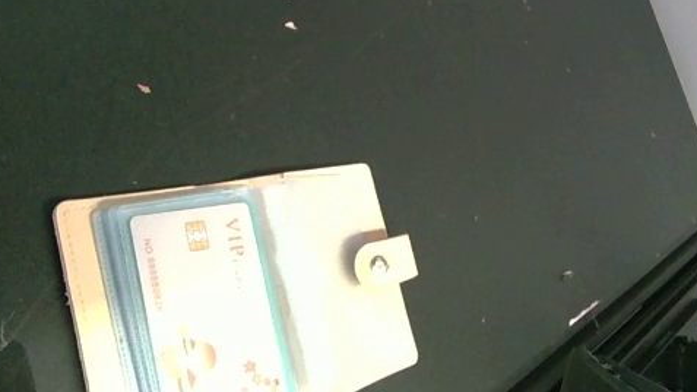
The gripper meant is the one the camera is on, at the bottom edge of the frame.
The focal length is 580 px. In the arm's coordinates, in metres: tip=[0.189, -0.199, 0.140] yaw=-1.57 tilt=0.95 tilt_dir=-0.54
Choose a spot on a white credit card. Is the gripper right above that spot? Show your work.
White credit card: at (224, 378)
Where the gripper would land: (79, 379)
Error right in the picture: about 0.052 m
Error up in the picture: about 0.002 m
Picture right, in the arm's axes = (cos(yaw), sin(yaw)) = (cos(-1.57), sin(-1.57)) = (0.001, -1.000)
Picture up, in the arm's axes = (-sin(yaw), cos(yaw)) = (1.000, 0.001)
Move = error right * picture right + error up * picture up = 0.052 * (0.001, -1.000) + 0.002 * (1.000, 0.001) = (0.002, -0.052) m
Target = tip + move = (0.189, -0.199) + (0.002, -0.052) = (0.191, -0.251) m
Length of the move = sqrt(0.002^2 + (-0.052)^2) = 0.052 m
Lined up (within 0.02 m)? 0.052 >= 0.02, so no
